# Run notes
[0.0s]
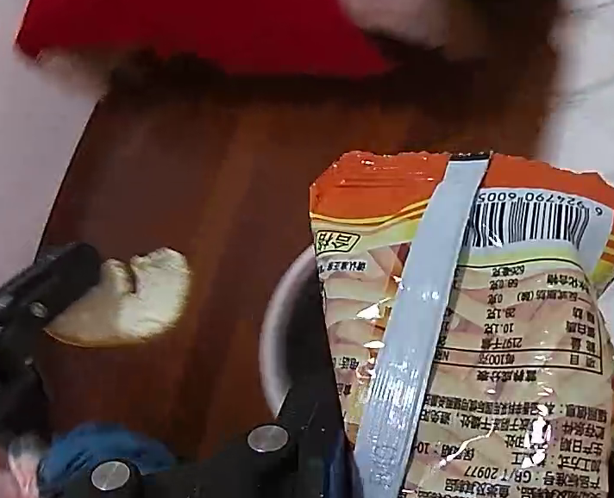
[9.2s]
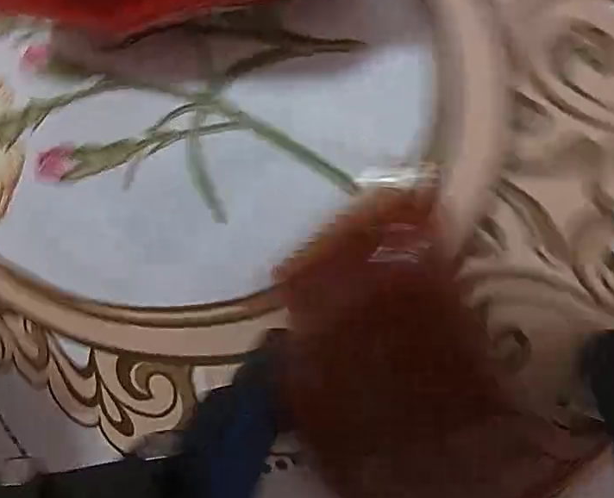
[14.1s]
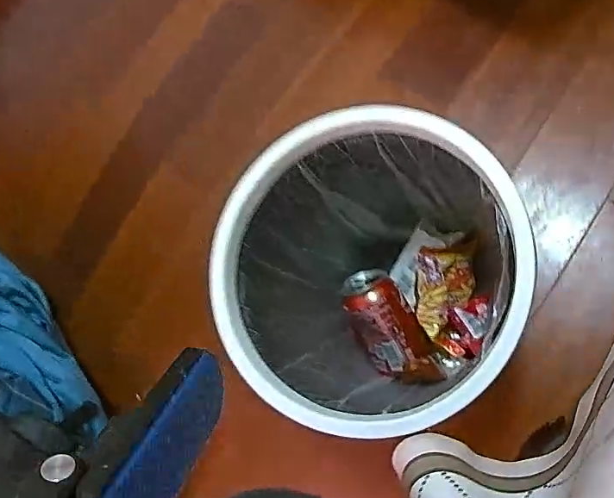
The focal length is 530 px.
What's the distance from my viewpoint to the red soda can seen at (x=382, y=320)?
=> Depth: 53.1 cm.
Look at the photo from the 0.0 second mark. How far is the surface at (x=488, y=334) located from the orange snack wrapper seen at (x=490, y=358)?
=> They're about 0.4 cm apart.
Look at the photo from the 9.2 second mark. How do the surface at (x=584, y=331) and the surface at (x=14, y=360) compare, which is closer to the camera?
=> That's the surface at (x=584, y=331).
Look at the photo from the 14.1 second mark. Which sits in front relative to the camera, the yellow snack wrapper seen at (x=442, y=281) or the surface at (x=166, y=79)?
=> That's the yellow snack wrapper seen at (x=442, y=281).
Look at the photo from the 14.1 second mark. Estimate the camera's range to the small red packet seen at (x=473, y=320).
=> Estimated at 51.7 cm.
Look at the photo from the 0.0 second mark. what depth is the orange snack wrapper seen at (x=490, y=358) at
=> 7.9 cm from the camera.
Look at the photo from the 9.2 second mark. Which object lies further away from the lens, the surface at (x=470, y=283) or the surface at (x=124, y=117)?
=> The surface at (x=124, y=117).
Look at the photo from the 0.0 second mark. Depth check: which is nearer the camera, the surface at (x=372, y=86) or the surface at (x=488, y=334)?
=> The surface at (x=488, y=334) is closest.
